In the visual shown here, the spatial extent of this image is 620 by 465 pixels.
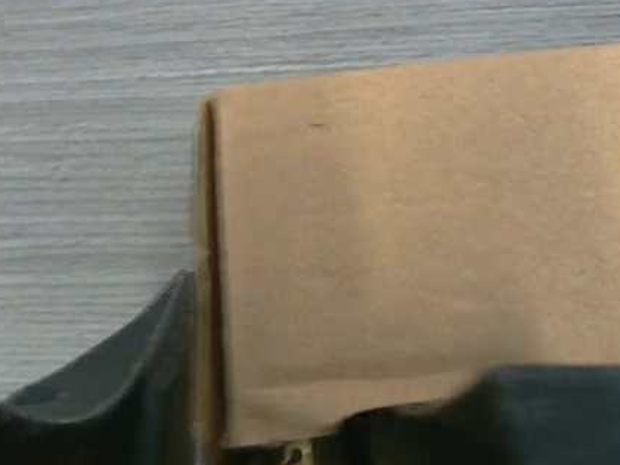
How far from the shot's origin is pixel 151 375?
88mm

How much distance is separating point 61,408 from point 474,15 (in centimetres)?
16.2

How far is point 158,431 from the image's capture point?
9.2cm

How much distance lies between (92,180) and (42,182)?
0.016 meters

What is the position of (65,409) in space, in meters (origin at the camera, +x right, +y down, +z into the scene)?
(-0.028, 0.020, 0.065)

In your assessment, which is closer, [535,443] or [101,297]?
[535,443]

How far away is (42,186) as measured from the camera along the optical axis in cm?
17.2

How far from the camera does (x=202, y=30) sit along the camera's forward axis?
18.0cm

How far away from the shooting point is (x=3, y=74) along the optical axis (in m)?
0.179

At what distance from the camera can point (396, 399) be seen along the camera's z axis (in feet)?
0.231

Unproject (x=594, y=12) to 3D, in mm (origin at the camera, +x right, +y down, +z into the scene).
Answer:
(85, -66, 177)

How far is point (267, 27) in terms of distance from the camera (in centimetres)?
18.0

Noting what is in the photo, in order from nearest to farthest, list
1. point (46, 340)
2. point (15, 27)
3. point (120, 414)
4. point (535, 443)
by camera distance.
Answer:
1. point (535, 443)
2. point (120, 414)
3. point (46, 340)
4. point (15, 27)

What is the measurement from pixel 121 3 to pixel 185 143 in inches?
2.14

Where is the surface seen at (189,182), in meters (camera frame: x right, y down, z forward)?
(-0.036, -0.015, 0.170)

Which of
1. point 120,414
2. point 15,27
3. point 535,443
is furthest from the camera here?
point 15,27

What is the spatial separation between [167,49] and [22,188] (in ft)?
0.205

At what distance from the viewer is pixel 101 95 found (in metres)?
0.177

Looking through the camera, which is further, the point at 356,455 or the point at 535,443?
the point at 356,455

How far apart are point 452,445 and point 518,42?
15.7 centimetres

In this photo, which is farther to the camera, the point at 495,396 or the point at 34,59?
the point at 34,59

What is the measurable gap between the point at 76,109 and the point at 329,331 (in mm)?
137

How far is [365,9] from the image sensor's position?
0.180 meters
